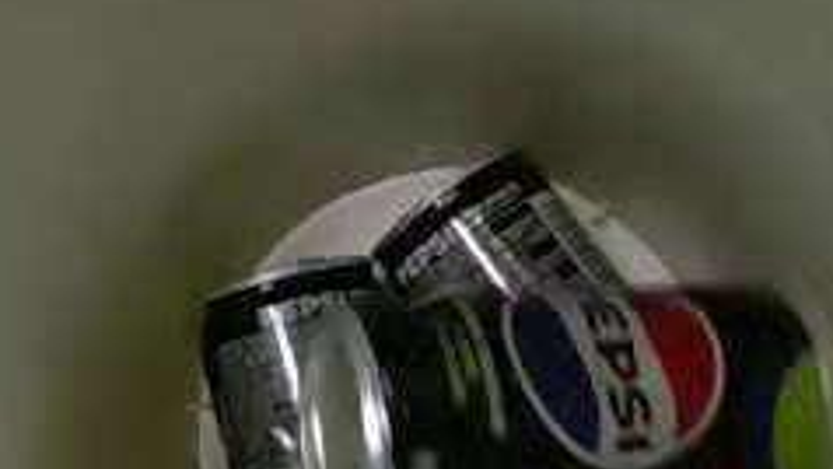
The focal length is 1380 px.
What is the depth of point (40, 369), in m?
0.294
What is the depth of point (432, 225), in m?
0.362
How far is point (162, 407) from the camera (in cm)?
35.7
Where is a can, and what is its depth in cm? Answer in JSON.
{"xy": [397, 435], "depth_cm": 32.5}
